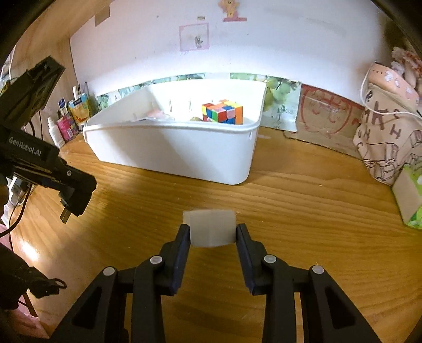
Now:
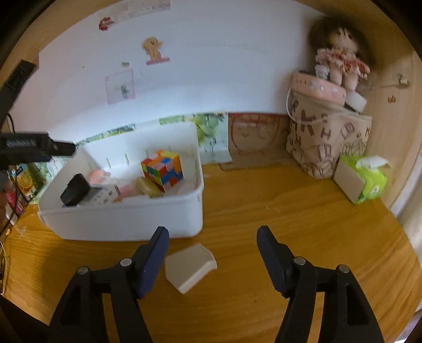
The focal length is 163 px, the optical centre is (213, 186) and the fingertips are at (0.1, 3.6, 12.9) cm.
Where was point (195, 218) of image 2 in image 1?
[241, 162]
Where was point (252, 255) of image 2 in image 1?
[289, 226]
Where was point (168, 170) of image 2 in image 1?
[228, 117]
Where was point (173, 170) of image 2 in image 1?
[233, 119]
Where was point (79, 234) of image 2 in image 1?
[118, 157]
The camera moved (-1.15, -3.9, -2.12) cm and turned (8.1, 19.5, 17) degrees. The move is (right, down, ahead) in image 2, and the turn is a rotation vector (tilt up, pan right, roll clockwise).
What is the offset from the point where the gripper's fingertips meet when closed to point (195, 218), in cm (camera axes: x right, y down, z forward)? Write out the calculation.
Same point in image 1: (241, 162)
Lens distortion: small
With the camera's turn undone = (241, 162) rotated by (-8.1, -19.5, -17) degrees = (181, 186)
Disparity in y = 186 - 218 = -32 px
Pixels from centre = 186 - 186 = 0 px
Depth = (focal length * move down - pixels from centre * move ahead) / disparity = (163 * (-3.9) - 0 * (-2.12)) / (-32) = (-635.7 - 0) / (-32) = -635.7 / (-32) = 19.9 cm
Right of the camera = (x - centre x) * depth / focal length = (195 - 213) * 19.9 / 163 = -2.2 cm
Down from the camera = (y - centre y) * depth / focal length = (218 - 186) * 19.9 / 163 = 3.9 cm
Offset = (right, down, depth) - fingertips = (-2.2, 3.9, 19.9) - (0.1, 3.6, 12.9) = (-2.3, 0.3, 7.0) cm
Is that point where the fingertips would close? no
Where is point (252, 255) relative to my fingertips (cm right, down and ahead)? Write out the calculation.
Same point in image 1: (289, 226)
Lens distortion: too large to triangulate
Estimated depth ~ 19.4 cm
Right of the camera ~ 5.0 cm
Down from the camera ~ 8.9 cm
Offset = (right, down, depth) - fingertips = (5.0, 8.9, 19.4) - (0.1, 3.6, 12.9) = (4.9, 5.3, 6.5) cm
Is that point where the fingertips would close? no
